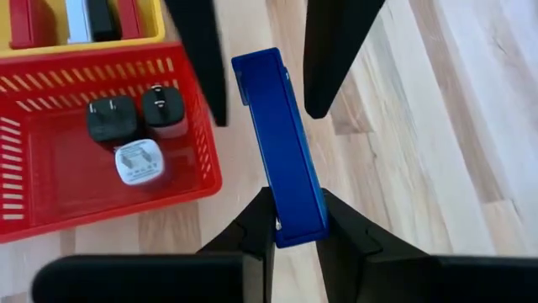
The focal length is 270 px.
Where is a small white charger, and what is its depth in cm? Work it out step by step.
Pixel: (138, 162)
Edge pixels: (132, 141), (146, 182)
Size in pixels = sqrt((146 - 132)**2 + (182 - 141)**2) = 43 px
Physical size ~ 3.0 cm
Distance from the camera = focal length * physical size / size in pixels = 270 * 3.0 / 43 = 18.8 cm
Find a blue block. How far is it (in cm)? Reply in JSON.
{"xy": [282, 144], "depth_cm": 8.3}
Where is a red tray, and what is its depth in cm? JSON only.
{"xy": [50, 214], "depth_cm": 20.1}
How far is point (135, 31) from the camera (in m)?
0.213
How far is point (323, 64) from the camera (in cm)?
7.9
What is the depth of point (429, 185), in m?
0.261
